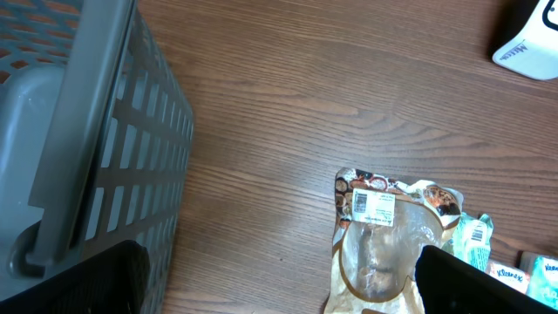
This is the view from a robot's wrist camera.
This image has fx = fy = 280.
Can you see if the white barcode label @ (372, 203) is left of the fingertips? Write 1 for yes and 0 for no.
0

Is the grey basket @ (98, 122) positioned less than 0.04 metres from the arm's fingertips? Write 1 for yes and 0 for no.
0

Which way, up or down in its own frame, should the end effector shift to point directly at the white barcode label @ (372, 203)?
down

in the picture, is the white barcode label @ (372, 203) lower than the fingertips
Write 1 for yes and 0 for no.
0

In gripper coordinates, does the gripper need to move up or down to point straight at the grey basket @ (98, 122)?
up

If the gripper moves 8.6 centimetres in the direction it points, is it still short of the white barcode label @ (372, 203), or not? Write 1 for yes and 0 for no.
1

